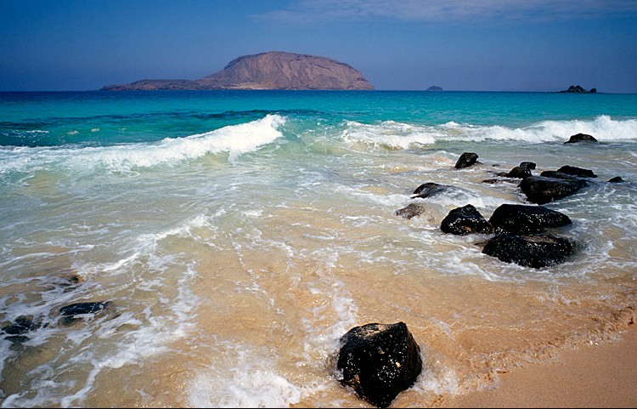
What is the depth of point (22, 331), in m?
3.811
